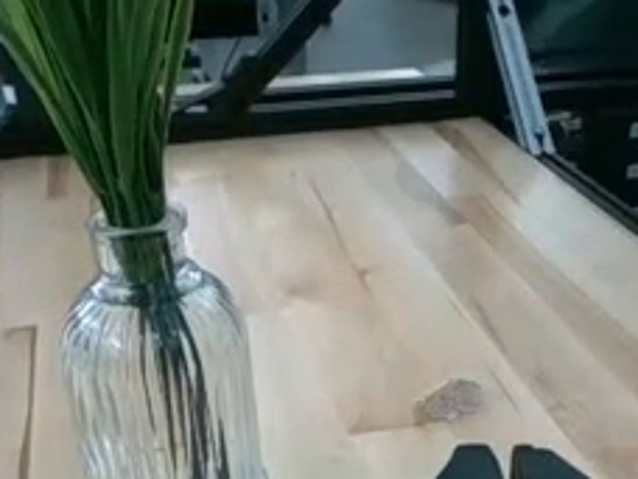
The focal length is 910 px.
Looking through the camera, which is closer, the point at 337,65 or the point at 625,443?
the point at 625,443

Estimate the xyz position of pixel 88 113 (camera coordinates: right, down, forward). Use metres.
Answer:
(-0.063, -0.034, 0.263)

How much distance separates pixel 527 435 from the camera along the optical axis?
15.20 inches

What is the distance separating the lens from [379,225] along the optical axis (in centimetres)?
59.6

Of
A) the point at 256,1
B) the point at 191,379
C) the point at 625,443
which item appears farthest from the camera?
the point at 256,1

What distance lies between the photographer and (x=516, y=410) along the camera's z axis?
0.40 meters

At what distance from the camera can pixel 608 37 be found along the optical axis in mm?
849

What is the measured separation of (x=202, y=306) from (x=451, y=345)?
7.74 inches

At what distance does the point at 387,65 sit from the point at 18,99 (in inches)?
13.21

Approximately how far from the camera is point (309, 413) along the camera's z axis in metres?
0.41

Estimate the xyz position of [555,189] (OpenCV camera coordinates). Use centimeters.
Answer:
(17.1, -3.6, 64.4)

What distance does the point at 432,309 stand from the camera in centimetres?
49.1

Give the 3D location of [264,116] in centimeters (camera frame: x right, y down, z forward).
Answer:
(-4.2, -10.0, 77.5)

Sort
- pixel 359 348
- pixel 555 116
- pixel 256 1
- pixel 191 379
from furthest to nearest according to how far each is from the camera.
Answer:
pixel 256 1 → pixel 555 116 → pixel 359 348 → pixel 191 379

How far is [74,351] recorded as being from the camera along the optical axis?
0.964 ft

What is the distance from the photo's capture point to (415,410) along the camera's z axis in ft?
1.34

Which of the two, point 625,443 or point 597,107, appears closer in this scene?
point 625,443

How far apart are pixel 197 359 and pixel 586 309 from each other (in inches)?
10.53

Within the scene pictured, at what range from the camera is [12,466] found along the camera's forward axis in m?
0.39

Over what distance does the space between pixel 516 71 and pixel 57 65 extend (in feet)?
1.79

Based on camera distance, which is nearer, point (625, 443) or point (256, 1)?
point (625, 443)

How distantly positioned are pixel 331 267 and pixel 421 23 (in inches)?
16.12

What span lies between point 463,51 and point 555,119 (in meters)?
0.12
